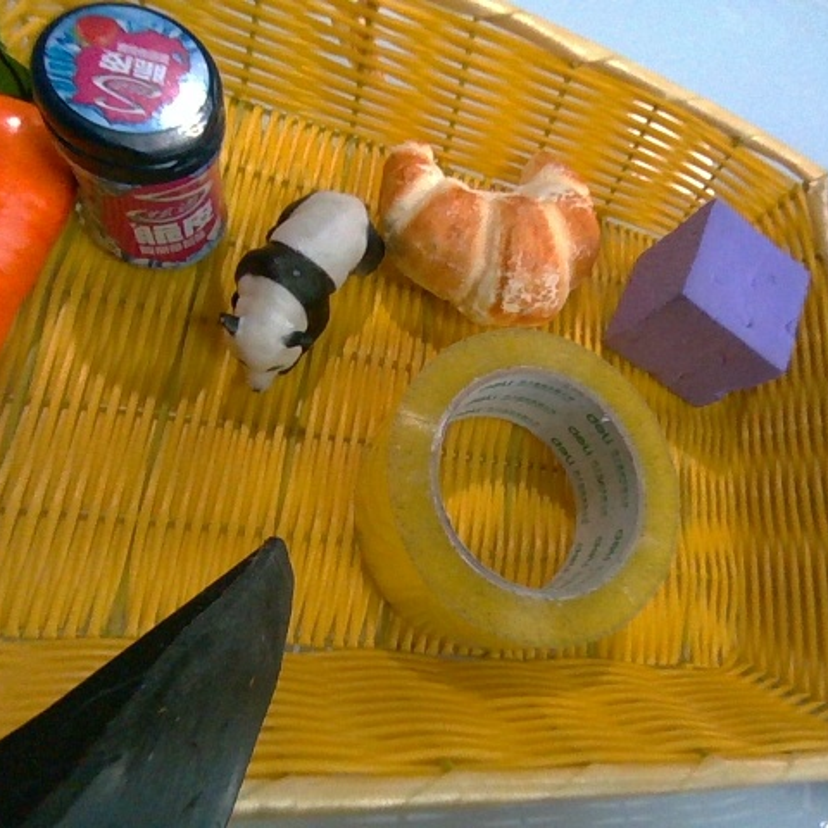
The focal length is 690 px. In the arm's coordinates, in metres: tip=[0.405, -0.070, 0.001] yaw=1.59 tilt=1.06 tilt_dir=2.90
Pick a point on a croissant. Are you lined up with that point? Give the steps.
Croissant: at (492, 242)
Spot straight below the gripper: (330, 678)
Offset right in the image ~ 0.033 m
Offset up in the image ~ 0.155 m
Image right, in the arm's axes = (cos(yaw), sin(yaw)) = (cos(1.59), sin(1.59)) = (-0.019, 1.000)
Image up, in the arm's axes = (-sin(yaw), cos(yaw)) = (-1.000, -0.019)
Move = offset right * image right + offset up * image up = 0.033 * (-0.019, 1.000) + 0.155 * (-1.000, -0.019) = (-0.156, 0.030) m
New position = tip + move = (0.405, -0.070) + (-0.156, 0.030) = (0.249, -0.040) m
Length of the move = sqrt((-0.156)**2 + 0.030**2) = 0.159 m
Lined up (within 0.02 m)? 0.159 >= 0.02, so no
